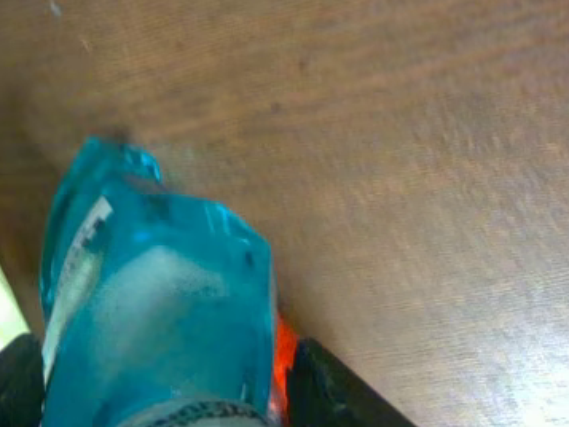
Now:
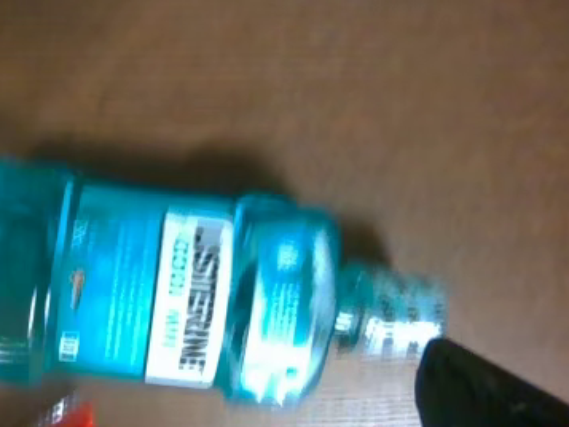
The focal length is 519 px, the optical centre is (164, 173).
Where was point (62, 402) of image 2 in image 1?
hidden
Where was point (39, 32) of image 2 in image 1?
[220, 17]
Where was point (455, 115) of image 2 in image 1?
out of view
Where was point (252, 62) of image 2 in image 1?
out of view
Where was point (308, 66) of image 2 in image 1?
out of view
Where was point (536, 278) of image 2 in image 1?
out of view
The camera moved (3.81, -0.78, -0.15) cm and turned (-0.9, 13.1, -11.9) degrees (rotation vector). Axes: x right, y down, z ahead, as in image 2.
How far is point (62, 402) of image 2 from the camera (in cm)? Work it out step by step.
In image 1: hidden, so can't triangulate
Depth by eye ≈ 20.9 cm
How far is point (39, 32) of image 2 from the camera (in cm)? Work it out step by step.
In image 1: (220, 17)
Lens distortion: small
With the camera's turn undone = (220, 17) rotated by (0.9, -13.1, 11.9) degrees = (134, 12)
Parallax in x = 134 - 39 = 95 px
Pixels from centre = 134 - 164 = -30 px
Depth = (focal length * move right - pixels from centre * move ahead) / parallax = (519 * 3.81 - (-30) * (-0.15)) / 95 = (1977.39 - 4.5) / 95 = 1972.89 / 95 = 20.8 cm
